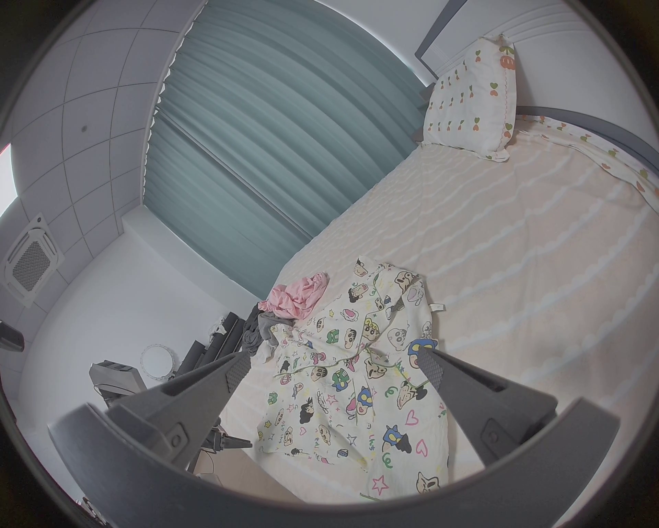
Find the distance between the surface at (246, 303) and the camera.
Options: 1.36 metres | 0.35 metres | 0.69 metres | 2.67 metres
2.67 metres
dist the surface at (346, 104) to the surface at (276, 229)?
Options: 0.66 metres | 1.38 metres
1.38 metres
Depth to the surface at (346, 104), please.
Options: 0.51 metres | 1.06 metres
1.06 metres
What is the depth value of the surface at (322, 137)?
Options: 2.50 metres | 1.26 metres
1.26 metres
